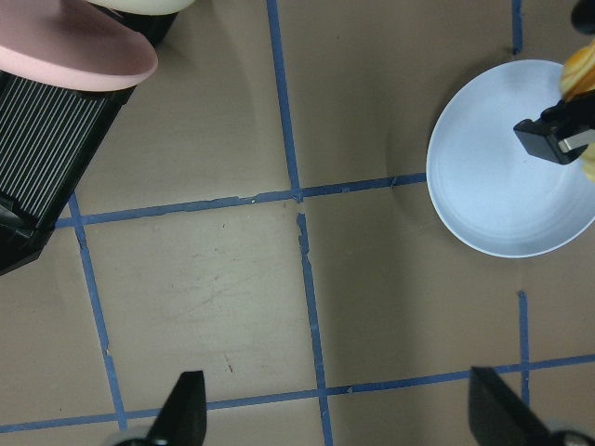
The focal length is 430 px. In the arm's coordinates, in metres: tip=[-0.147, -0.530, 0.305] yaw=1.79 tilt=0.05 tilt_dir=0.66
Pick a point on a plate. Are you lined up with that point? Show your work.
Plate: at (513, 203)
Going straight down, the gripper lands at: (307, 232)
Offset right in the picture ≈ 0.223 m
Offset up in the picture ≈ 0.027 m
Picture right, in the arm's axes = (cos(yaw), sin(yaw)) = (cos(1.79), sin(1.79)) = (-0.217, 0.976)
Picture up, in the arm's axes = (-sin(yaw), cos(yaw)) = (-0.976, -0.217)
Move = offset right × picture right + offset up × picture up = 0.223 × (-0.217, 0.976) + 0.027 × (-0.976, -0.217) = (-0.075, 0.212) m
Goal = tip + move = (-0.147, -0.530) + (-0.075, 0.212) = (-0.222, -0.318) m
Distance to move = √((-0.075)² + 0.212²) = 0.225 m
Lined up (within 0.02 m)? 0.225 ≥ 0.02, so no
